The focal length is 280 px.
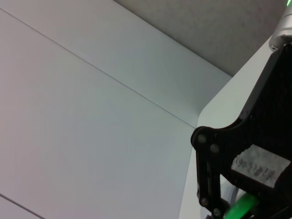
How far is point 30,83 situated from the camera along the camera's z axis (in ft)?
2.21

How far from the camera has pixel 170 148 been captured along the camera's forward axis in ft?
2.48

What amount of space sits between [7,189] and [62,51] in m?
0.39

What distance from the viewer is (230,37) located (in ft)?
2.89

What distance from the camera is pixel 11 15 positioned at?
757mm

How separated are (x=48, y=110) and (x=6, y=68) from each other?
0.474ft

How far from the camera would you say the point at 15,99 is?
0.64 metres

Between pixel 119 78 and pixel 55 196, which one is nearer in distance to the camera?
pixel 55 196

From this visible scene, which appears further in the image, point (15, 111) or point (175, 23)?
point (175, 23)

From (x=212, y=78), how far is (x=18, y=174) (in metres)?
0.66

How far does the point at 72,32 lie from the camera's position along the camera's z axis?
80.8 cm

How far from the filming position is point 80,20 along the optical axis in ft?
2.76

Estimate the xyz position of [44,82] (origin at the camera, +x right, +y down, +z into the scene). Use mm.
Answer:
(-242, -70, 691)

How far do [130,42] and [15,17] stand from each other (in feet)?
1.08

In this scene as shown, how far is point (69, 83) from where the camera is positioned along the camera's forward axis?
2.366ft

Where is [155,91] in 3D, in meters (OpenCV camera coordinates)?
(0.037, -0.056, 0.826)
